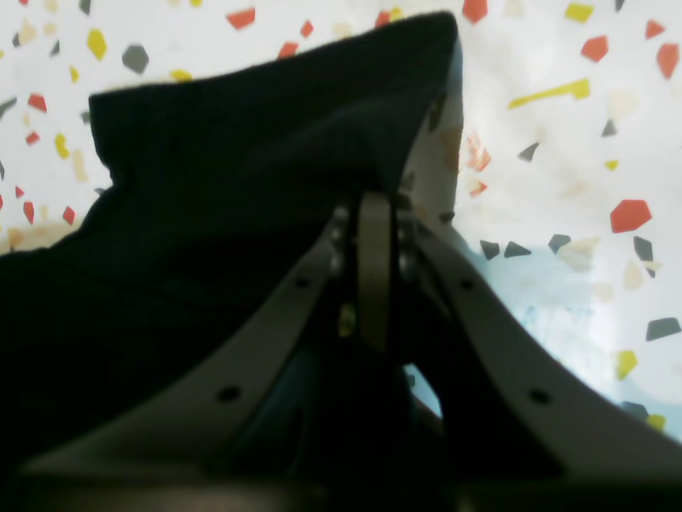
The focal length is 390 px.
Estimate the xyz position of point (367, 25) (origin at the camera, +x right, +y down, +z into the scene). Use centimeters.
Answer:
(1.1, -9.0, 15.2)

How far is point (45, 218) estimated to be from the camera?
0.23 metres

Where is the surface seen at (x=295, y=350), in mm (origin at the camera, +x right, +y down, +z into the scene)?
(-8, 16, 68)

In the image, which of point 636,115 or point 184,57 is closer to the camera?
point 636,115

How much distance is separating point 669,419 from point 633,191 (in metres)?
0.09

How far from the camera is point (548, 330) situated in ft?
0.50

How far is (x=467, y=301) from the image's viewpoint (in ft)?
0.25

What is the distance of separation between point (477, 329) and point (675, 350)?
0.425 feet

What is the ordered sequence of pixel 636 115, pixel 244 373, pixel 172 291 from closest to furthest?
1. pixel 244 373
2. pixel 636 115
3. pixel 172 291

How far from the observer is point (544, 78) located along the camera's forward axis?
0.14 meters

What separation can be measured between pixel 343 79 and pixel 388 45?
0.02m

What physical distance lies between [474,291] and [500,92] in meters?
0.10

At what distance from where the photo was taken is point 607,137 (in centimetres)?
13.6

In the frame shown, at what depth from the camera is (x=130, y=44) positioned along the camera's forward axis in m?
0.19

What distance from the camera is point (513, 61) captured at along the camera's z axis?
0.14 meters

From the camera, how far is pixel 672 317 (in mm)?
138

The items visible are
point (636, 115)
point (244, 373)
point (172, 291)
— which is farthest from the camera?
point (172, 291)

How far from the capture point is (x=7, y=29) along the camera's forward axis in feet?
0.73

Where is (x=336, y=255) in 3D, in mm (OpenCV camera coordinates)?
(-1, 0, 95)

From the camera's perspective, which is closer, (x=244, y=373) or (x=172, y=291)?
(x=244, y=373)

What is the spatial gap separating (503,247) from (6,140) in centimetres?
26.5

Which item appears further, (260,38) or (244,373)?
(260,38)

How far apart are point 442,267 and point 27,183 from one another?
24.1 centimetres
